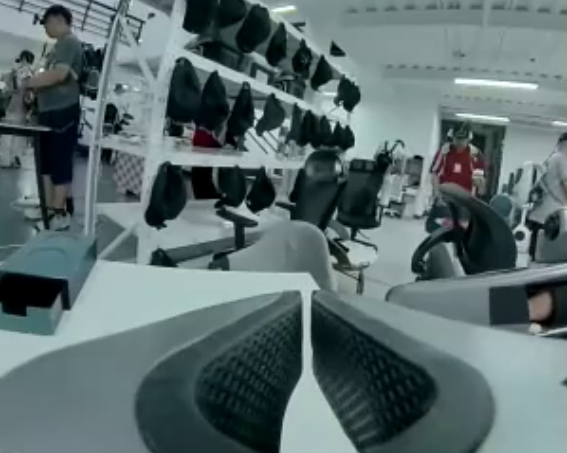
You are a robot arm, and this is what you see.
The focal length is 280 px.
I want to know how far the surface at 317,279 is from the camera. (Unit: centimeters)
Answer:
The depth is 122.1cm.
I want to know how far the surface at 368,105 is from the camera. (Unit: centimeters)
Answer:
The depth is 433.7cm.
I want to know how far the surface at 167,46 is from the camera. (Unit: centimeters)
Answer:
The depth is 90.6cm.
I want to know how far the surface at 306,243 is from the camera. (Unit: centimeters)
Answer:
The depth is 129.9cm.
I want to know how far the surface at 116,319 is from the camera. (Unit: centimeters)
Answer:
The depth is 52.1cm.
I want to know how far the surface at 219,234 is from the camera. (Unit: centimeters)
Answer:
The depth is 145.7cm.
